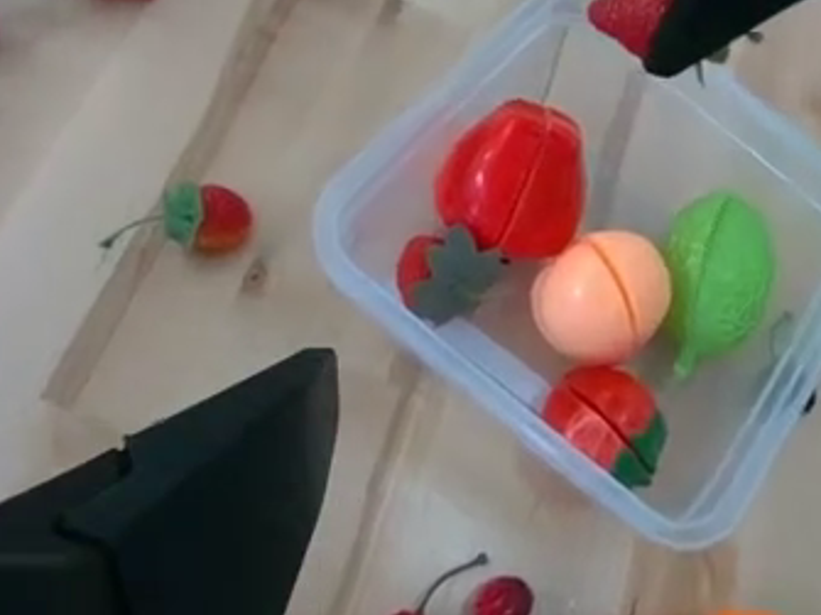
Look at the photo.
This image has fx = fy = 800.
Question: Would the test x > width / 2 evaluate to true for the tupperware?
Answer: yes

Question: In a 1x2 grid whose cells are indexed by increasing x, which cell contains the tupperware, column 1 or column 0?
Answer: column 1

